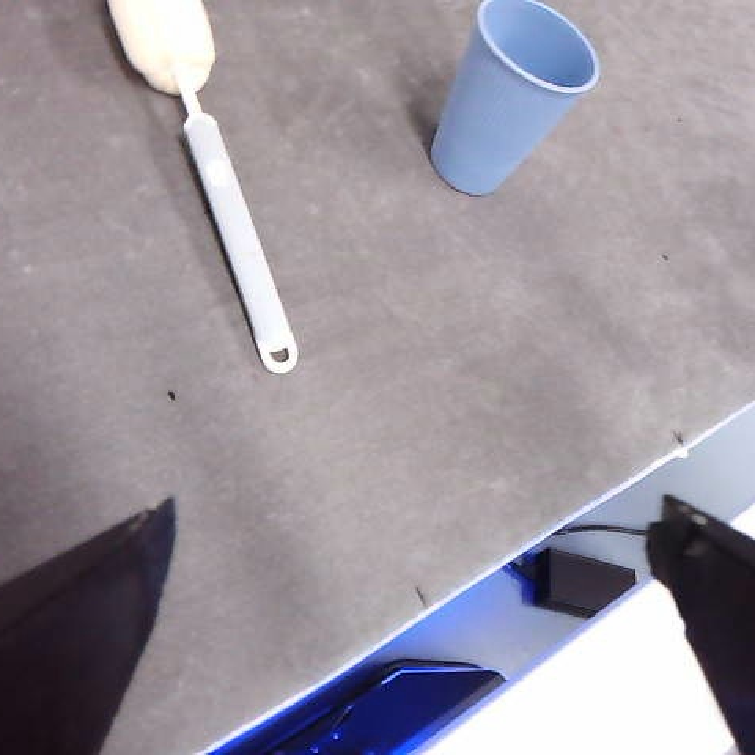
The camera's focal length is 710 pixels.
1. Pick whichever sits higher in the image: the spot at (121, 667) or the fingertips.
The fingertips are higher in the image.
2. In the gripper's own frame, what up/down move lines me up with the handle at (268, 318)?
It's 0.032 metres down in the gripper's frame.
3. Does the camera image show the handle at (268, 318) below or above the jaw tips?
In the camera image, the handle at (268, 318) is above the jaw tips.
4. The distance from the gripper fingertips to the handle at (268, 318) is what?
Something like 0.269 metres.
